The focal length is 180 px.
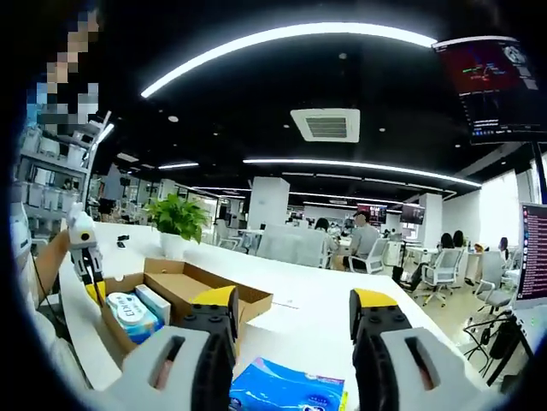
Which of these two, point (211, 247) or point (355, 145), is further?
point (355, 145)

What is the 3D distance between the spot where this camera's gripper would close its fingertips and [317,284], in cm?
72.0

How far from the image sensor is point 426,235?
422.9 centimetres

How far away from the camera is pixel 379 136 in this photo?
2642 millimetres

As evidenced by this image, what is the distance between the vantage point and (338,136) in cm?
271.7

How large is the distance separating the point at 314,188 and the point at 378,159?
200.0cm

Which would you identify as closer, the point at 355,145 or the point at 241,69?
the point at 241,69

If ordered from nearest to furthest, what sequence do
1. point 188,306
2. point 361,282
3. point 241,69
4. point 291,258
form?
point 188,306
point 361,282
point 291,258
point 241,69

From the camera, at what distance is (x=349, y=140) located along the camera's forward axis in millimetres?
2778

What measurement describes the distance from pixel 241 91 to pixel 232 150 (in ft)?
6.634

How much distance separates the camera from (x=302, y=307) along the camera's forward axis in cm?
51.4

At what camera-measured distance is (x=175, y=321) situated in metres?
0.268

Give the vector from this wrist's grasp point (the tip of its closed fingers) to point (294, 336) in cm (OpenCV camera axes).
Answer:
(0.3, 24.4, 21.8)

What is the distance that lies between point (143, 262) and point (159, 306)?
51.2 centimetres

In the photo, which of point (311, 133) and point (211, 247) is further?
point (311, 133)

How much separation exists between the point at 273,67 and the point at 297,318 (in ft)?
7.596

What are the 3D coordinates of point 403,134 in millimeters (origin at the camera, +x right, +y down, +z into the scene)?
(1937, -1242, 2386)

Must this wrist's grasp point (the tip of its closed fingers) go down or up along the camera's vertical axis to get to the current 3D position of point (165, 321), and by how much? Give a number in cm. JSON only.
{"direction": "down", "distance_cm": 17.4}

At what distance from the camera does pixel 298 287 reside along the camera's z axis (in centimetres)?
71.0

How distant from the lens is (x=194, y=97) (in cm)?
213.1

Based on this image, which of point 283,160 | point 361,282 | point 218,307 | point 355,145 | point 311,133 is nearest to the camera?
point 218,307

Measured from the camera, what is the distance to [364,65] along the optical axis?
1.374 metres

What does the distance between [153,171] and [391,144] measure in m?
6.757

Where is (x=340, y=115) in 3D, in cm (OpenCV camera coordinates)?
(70.6, -126.6, 213.1)

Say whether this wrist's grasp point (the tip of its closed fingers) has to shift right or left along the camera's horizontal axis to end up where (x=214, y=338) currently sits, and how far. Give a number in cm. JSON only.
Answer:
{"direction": "left", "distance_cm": 4.0}

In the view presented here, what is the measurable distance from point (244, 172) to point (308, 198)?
79.53 inches

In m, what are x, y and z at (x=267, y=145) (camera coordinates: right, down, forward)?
(-0.428, -1.341, 3.613)
